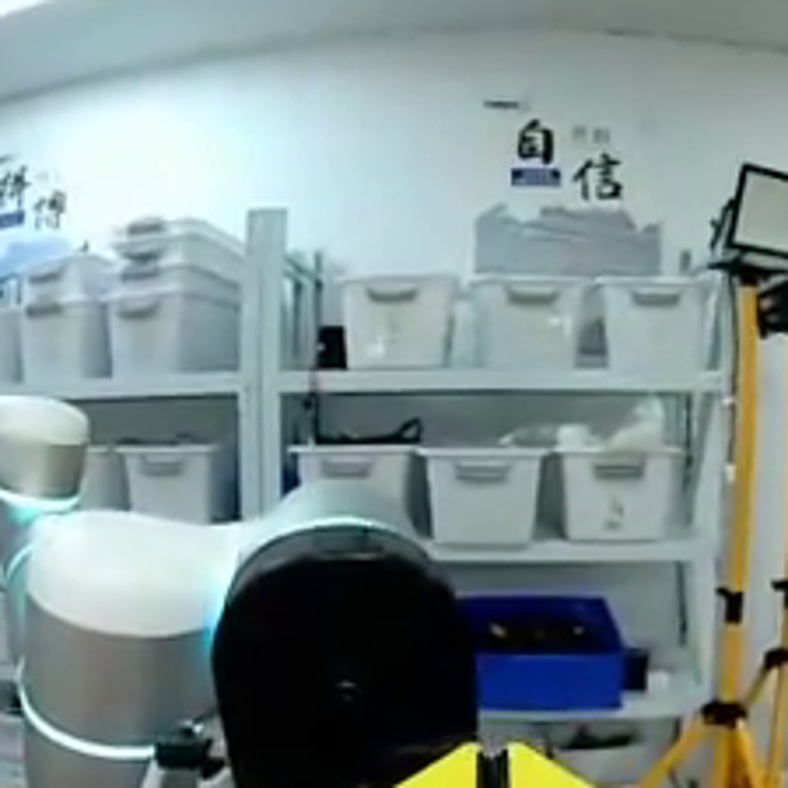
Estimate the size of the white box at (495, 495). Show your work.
True size ≈ 25.2 cm
Edges: (429, 495), (537, 495)
Size in pixels = 537 − 429 = 108 px
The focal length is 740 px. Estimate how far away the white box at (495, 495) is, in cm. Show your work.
Depth = focal length × true size ÷ size in pixels = 740 × 25.2 ÷ 108 = 172.7 cm
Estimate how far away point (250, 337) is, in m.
1.76
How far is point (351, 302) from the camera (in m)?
1.75
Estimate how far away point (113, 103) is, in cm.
222.5
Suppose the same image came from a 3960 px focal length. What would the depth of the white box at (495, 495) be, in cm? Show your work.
Depth = focal length × true size ÷ size in pixels = 3960 × 25.2 ÷ 108 = 924.0 cm
